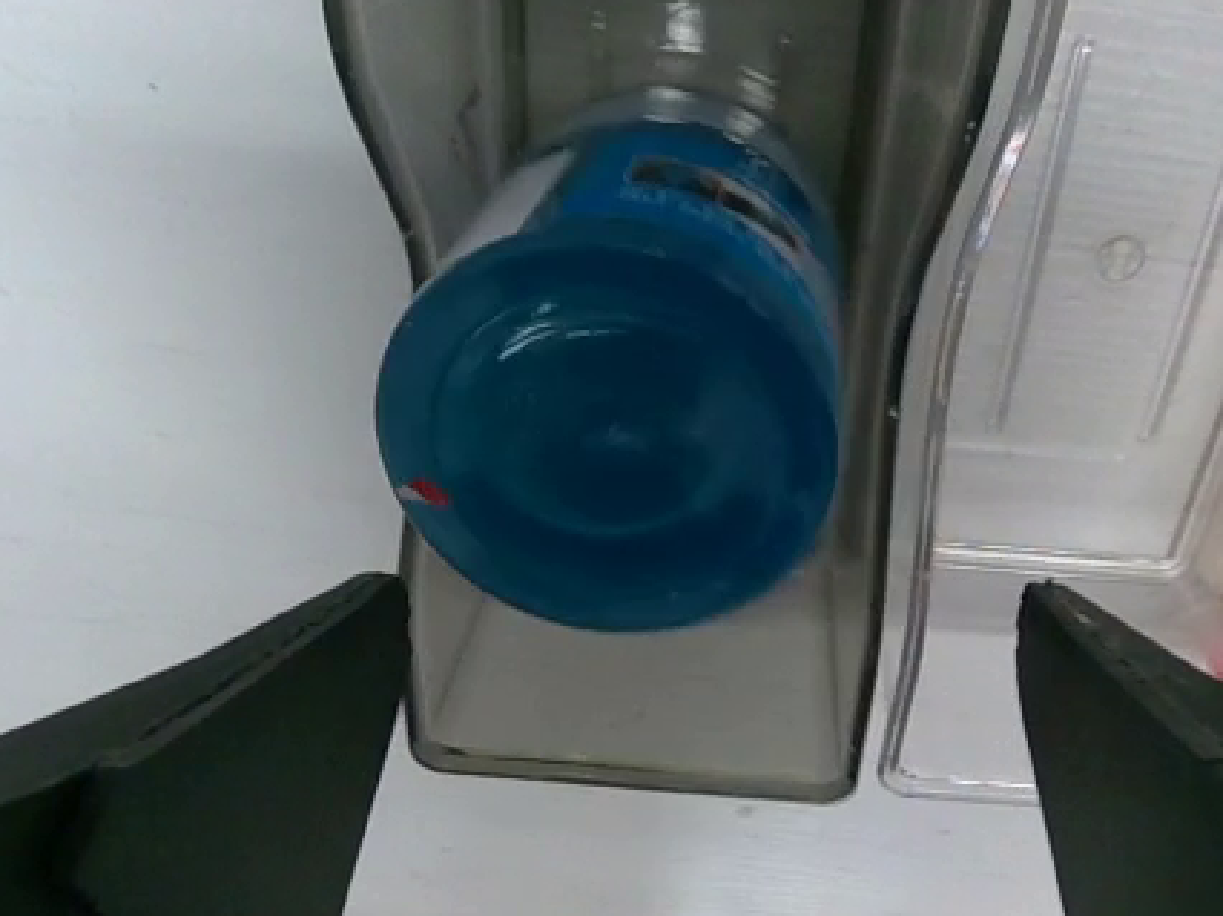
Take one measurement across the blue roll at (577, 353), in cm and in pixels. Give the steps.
Real size ≈ 6.0 cm
Endpoints: (386, 353), (839, 353)
Apparent size = 839 - 386 = 453 px
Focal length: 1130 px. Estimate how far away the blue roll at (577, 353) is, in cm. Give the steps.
Distance from the camera = focal length * real size / apparent size = 1130 * 6.0 / 453 = 15.0 cm
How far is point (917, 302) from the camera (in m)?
0.220
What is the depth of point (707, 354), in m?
0.148
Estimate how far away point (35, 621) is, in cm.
27.4
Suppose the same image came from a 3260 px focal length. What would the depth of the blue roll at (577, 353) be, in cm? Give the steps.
Distance from the camera = focal length * real size / apparent size = 3260 * 6.0 / 453 = 43.2 cm
